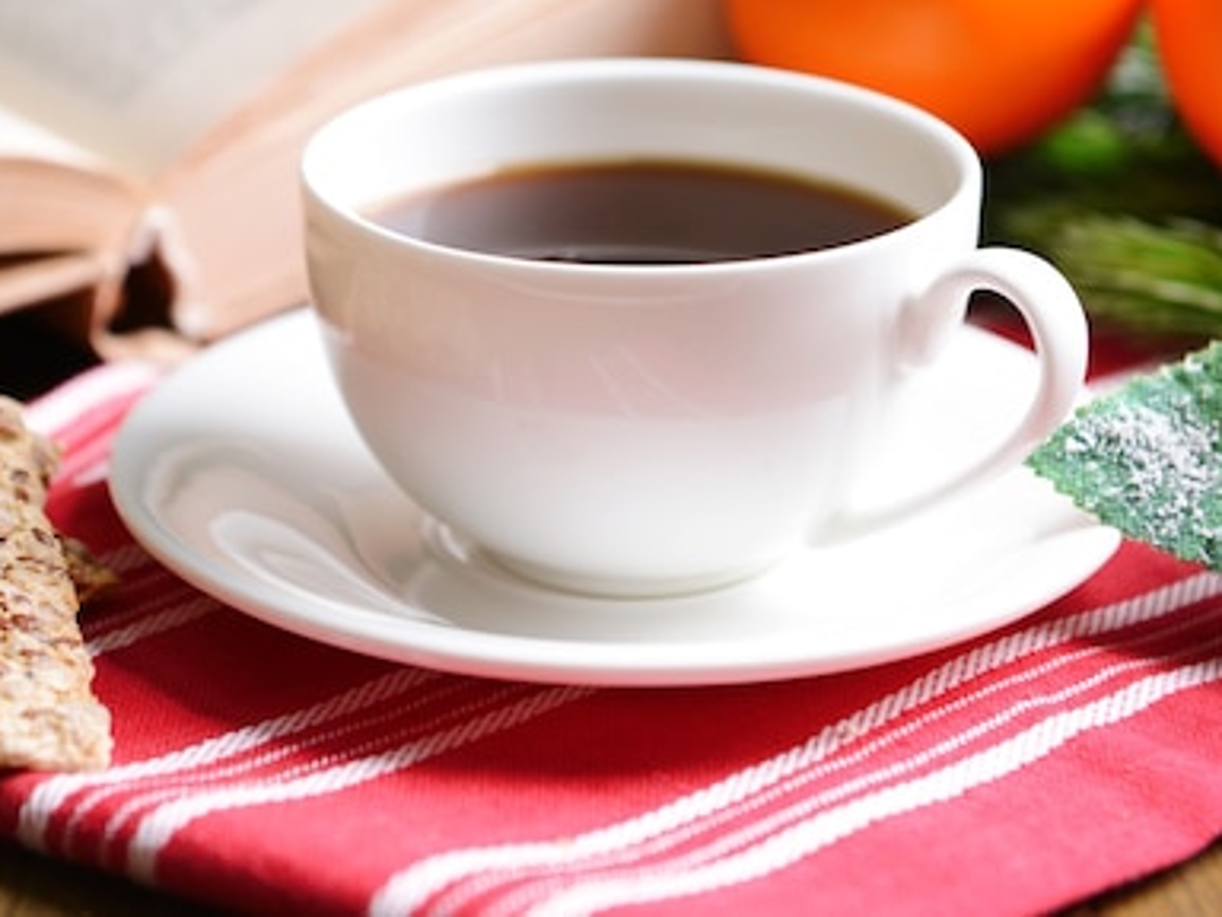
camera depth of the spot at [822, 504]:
54.0 centimetres
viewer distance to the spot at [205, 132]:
66.7 centimetres
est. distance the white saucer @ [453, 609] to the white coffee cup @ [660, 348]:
5.2 centimetres
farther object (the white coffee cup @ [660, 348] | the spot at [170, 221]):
the spot at [170, 221]
